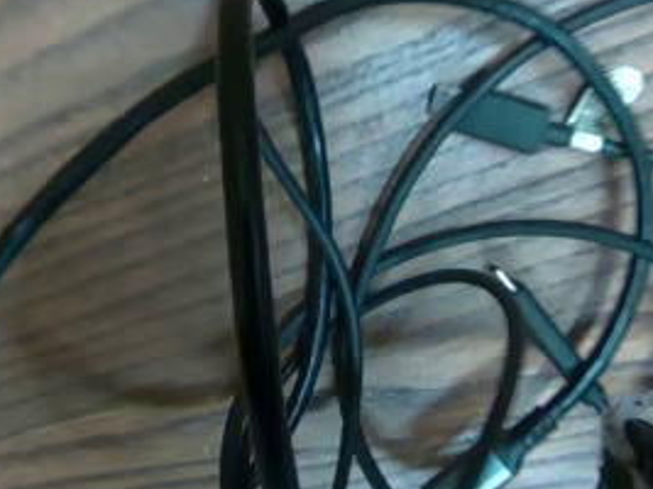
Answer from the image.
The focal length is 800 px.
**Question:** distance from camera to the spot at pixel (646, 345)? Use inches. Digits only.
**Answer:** 8.3

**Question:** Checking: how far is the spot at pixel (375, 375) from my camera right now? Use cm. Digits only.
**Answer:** 20.9

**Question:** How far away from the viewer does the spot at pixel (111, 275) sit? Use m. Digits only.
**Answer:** 0.201

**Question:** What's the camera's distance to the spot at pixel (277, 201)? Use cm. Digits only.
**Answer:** 19.9

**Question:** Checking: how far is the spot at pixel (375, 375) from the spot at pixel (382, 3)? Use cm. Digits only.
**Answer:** 9.4

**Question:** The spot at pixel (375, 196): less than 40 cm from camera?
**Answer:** Yes.

